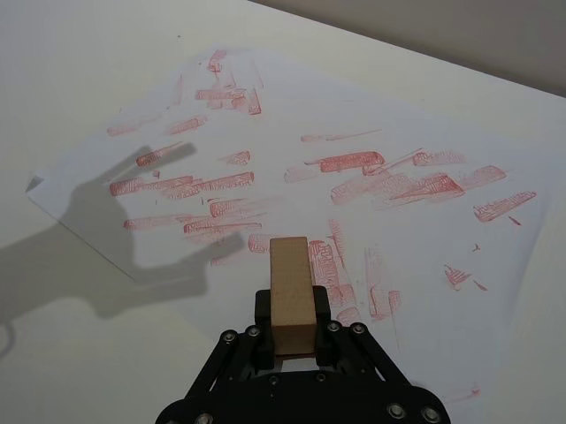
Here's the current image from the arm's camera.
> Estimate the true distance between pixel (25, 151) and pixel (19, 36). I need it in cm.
15.8 cm
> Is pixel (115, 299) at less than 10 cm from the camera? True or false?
false
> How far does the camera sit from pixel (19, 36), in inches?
13.8 in
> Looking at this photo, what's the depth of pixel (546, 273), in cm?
18.5 cm
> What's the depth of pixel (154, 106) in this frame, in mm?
282 mm
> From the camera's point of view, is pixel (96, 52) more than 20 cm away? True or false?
true
